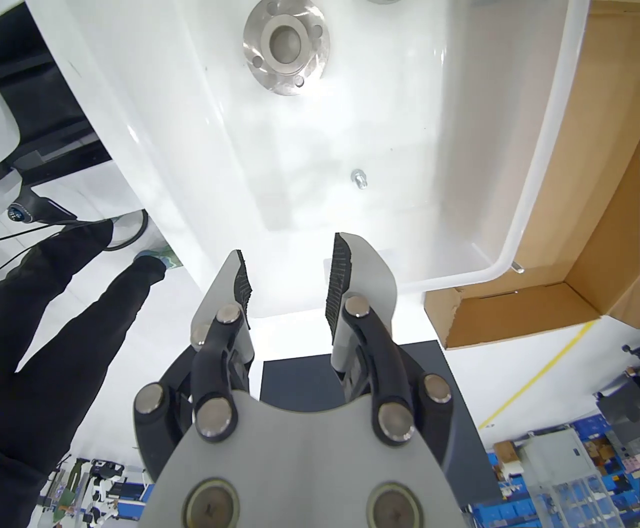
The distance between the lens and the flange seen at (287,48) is 14.5 cm.
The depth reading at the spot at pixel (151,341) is 163.9 cm.
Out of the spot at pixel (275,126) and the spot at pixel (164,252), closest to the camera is the spot at pixel (275,126).
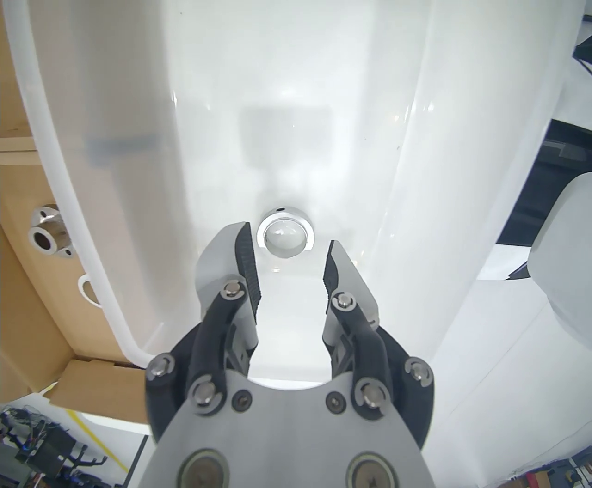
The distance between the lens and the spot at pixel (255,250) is 20.7 cm.
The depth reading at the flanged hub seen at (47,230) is 18.6 cm.
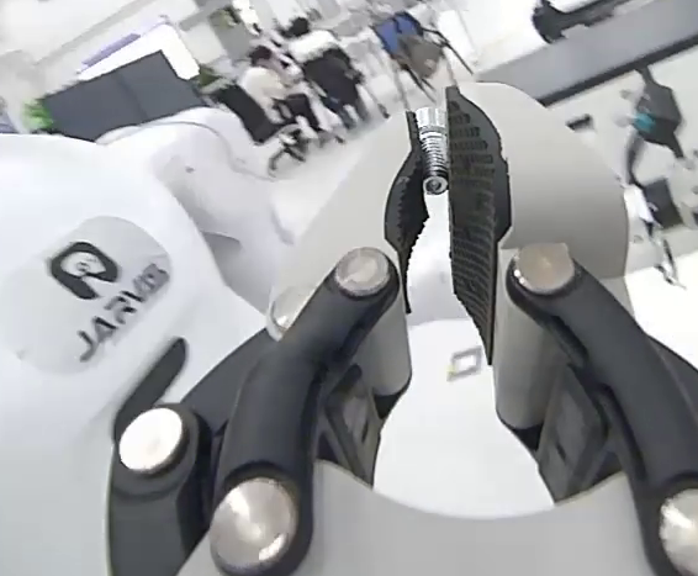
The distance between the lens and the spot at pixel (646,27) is 99.7 cm.
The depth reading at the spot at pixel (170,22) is 678.9 cm.
